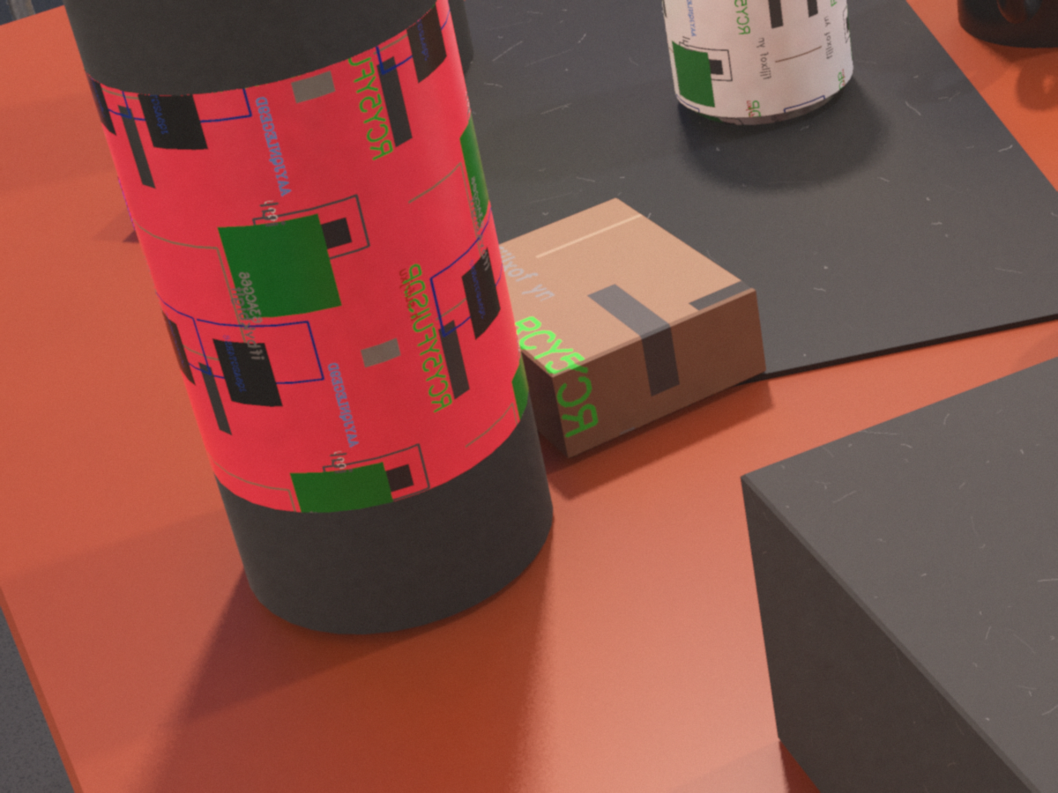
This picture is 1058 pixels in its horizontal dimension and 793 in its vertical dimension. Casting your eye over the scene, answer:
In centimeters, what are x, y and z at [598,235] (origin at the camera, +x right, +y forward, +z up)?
(2.2, 61.0, 5.1)

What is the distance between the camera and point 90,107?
86.9 cm

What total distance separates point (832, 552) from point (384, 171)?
0.458 feet

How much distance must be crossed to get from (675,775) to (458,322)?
12.1 centimetres

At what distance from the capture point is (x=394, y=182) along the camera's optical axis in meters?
0.448

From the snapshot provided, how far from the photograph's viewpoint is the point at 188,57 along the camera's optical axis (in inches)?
16.64

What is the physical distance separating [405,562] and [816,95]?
0.304m

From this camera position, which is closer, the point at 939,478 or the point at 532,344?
the point at 939,478

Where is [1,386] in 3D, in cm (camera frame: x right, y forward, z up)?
(-18.1, 66.2, 0.3)

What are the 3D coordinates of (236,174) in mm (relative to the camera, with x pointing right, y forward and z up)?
(-66, 437, 50)

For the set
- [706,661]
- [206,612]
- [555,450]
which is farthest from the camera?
[555,450]

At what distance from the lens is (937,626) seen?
0.358 metres

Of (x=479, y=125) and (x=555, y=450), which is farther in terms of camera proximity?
(x=479, y=125)

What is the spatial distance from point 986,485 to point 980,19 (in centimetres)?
40.9

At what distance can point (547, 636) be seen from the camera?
0.497 metres

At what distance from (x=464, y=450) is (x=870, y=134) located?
0.278 m

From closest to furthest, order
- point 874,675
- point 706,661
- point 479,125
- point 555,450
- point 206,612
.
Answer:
point 874,675 < point 706,661 < point 206,612 < point 555,450 < point 479,125

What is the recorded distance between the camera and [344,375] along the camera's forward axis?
465mm

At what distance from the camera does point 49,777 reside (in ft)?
4.898

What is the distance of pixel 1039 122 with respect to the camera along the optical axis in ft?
2.270

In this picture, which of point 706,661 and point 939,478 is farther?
point 706,661

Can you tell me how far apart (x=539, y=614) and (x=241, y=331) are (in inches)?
4.35

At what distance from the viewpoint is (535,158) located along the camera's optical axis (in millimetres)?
736
